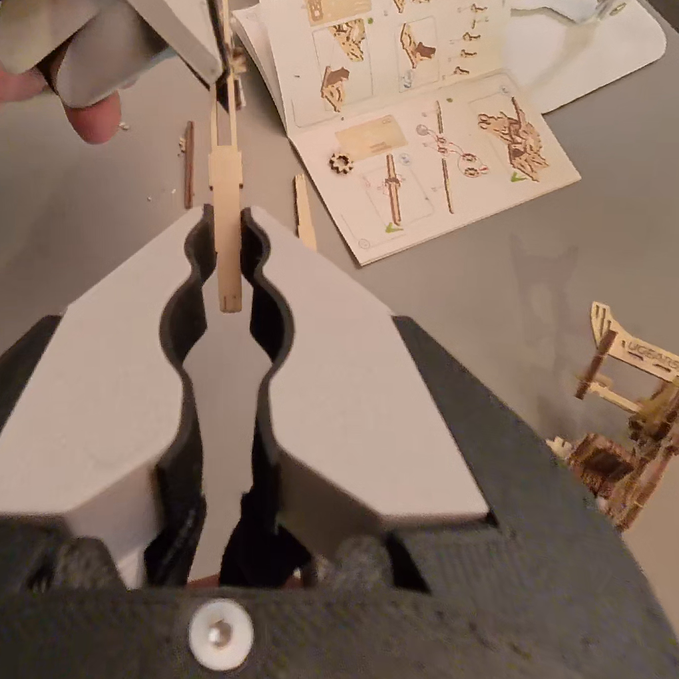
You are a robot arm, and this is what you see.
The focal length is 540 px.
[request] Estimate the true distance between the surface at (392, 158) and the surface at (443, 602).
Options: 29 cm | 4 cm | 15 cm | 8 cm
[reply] 29 cm
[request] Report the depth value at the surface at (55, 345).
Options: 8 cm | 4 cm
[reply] 8 cm
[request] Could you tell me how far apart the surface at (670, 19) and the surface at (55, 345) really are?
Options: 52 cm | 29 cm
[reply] 52 cm
